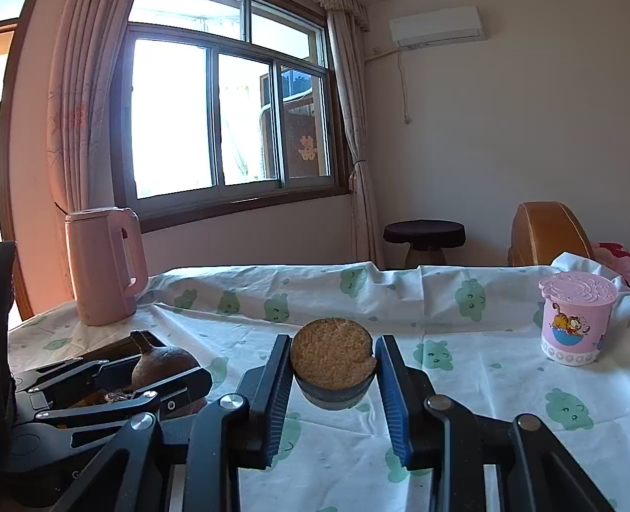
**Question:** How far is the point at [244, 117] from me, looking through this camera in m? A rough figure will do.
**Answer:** 1.7

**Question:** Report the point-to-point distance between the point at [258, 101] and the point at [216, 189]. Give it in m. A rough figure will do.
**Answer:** 0.7

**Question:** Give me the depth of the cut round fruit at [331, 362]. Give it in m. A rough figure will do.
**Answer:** 0.1

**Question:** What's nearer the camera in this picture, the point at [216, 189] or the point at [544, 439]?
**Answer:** point at [544, 439]

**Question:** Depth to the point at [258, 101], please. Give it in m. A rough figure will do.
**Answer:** 1.8

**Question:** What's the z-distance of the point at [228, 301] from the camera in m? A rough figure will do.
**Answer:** 0.5

